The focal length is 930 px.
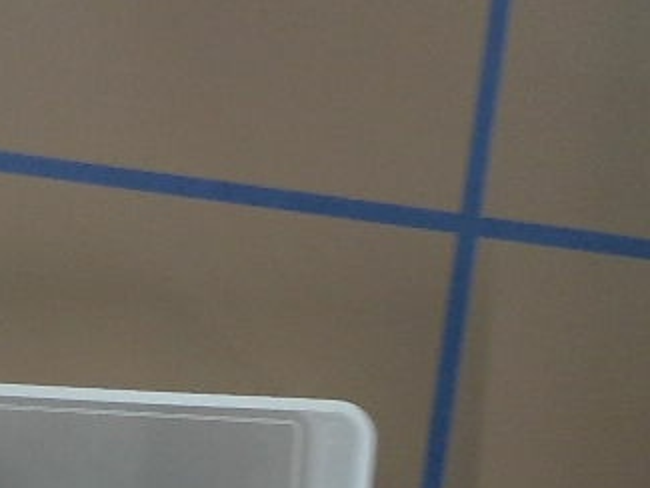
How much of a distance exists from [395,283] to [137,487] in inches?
5.90

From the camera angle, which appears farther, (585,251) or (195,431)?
(585,251)

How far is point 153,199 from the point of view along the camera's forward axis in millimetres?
424

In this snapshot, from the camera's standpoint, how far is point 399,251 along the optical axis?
43.8 centimetres

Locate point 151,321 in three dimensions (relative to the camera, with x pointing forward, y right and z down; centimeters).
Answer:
(41.9, -7.9, 3.5)

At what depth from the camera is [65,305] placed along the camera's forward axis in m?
0.414

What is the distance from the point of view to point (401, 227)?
1.443ft

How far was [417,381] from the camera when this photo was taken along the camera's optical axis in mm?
434

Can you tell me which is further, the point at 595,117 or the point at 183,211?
the point at 595,117

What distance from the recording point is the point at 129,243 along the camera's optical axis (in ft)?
1.380

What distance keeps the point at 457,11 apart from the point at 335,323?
0.159 m

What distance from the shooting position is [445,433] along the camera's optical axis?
43.3cm

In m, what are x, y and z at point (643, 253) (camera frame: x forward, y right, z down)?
(0.455, 0.146, 0.004)

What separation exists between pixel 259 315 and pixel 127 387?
0.069 metres

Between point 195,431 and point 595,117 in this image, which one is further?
point 595,117

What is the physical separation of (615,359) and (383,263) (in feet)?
0.377

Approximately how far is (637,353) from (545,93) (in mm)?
128

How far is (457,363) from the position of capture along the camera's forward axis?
43.7 centimetres

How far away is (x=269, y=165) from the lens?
1.422ft

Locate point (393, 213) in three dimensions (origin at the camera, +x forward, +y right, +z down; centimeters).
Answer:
(44.0, 3.1, -1.4)

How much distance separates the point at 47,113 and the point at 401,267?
0.587ft
